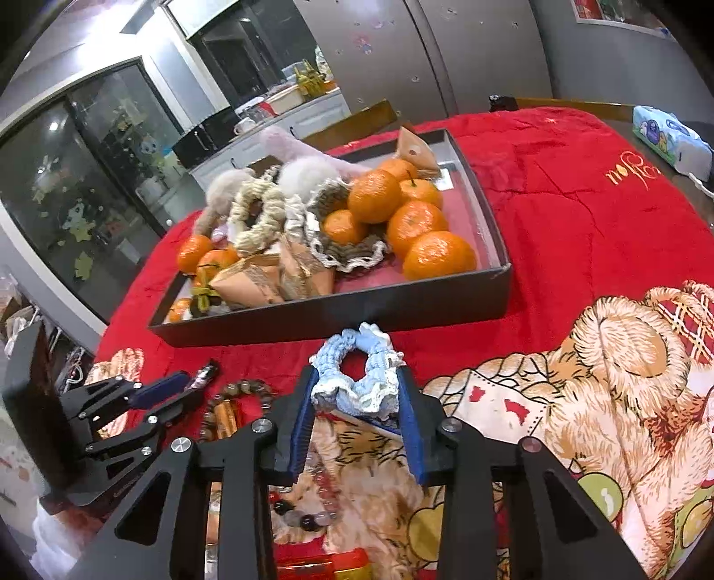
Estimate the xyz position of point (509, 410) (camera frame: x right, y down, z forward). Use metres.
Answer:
(0.070, 0.049, 0.105)

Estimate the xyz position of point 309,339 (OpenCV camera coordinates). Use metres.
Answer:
(-0.031, 0.024, 0.181)

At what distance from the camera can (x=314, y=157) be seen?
0.207m

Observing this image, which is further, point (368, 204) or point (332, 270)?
point (332, 270)

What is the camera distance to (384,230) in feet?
0.603

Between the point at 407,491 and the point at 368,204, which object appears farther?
the point at 368,204

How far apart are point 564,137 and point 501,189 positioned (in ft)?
0.561

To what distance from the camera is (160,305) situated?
0.801ft

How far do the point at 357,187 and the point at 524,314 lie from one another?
130mm

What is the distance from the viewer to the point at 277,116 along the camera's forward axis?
4.438 feet

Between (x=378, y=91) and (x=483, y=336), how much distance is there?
1.132 meters

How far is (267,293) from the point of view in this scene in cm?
16.9

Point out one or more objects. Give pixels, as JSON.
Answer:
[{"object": "tissue pack", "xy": [670, 138]}, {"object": "blue-and-white scrunchie", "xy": [357, 379]}]

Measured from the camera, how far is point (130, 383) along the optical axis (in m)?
0.166

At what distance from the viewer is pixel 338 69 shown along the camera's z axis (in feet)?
2.618

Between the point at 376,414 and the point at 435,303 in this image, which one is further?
the point at 435,303

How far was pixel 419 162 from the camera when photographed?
22.3 cm

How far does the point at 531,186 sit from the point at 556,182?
2.9 centimetres
